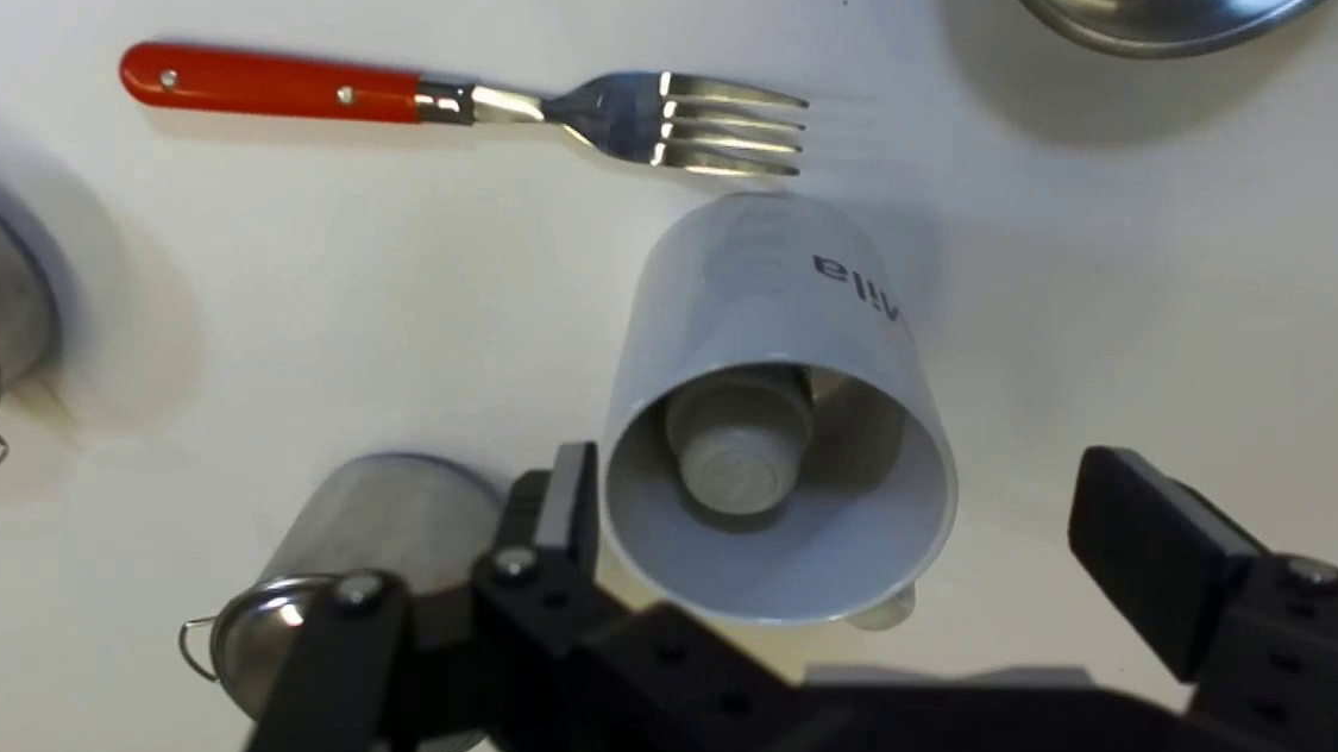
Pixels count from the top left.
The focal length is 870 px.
Operator: For the white mug cup to end up at the red handle, does it shift right or left?
Robot: Left
Operator: is the red handle more than 2.8 cm across
Robot: No
Operator: With respect to the picture, does the white mug cup head down or up to reach the red handle?
Robot: Up
